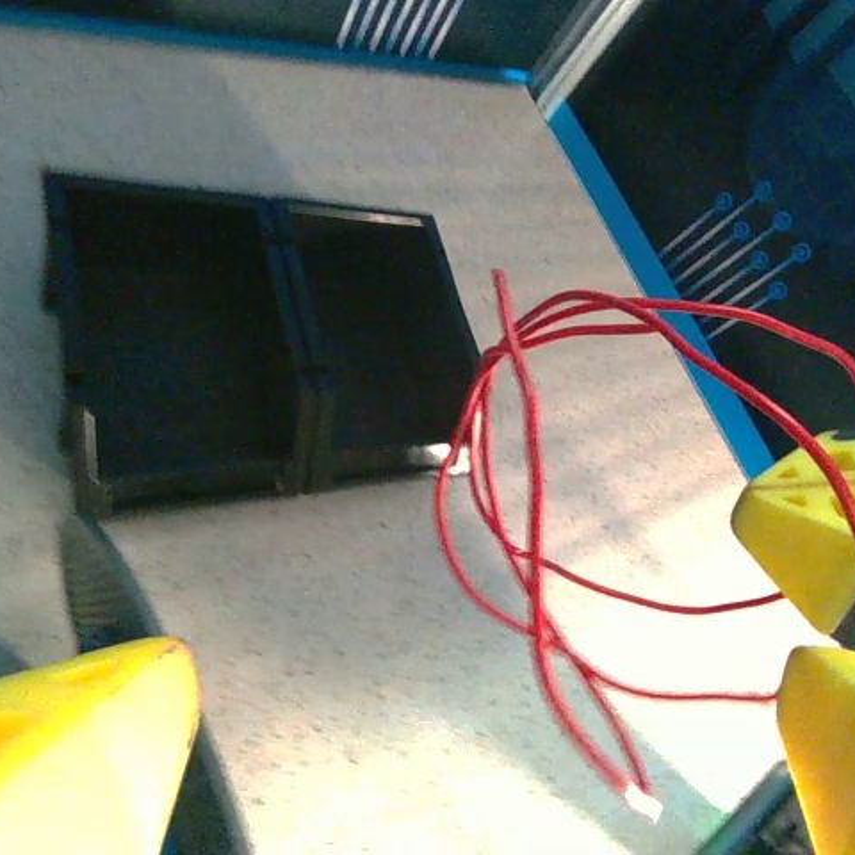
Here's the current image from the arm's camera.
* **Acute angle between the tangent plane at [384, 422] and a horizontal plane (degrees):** 1
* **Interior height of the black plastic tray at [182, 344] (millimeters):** 75
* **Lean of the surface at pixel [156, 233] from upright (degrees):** 0
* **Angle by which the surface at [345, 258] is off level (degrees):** 90
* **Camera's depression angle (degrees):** 52
